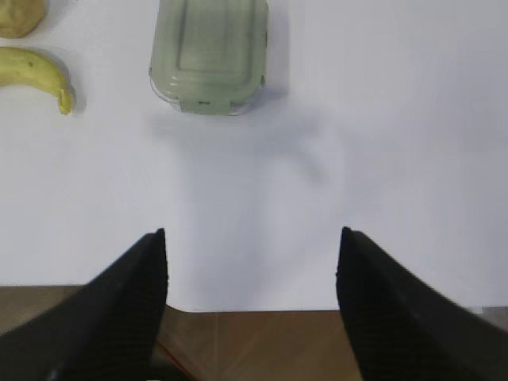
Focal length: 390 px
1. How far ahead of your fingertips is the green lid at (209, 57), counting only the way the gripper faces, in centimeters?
about 26.6 cm
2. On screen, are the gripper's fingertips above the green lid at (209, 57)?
nope
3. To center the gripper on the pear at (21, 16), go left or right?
left
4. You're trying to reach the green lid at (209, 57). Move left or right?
left
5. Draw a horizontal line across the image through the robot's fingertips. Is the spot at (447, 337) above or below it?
below
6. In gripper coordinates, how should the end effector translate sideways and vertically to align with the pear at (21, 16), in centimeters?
22.6 cm left, then 5.6 cm up
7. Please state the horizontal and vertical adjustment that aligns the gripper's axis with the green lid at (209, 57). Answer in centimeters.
3.4 cm left, then 2.5 cm up
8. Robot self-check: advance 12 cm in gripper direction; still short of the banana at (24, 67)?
yep
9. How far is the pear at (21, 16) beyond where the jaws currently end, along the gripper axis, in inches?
about 13.1 in
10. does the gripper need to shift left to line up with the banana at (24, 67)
yep
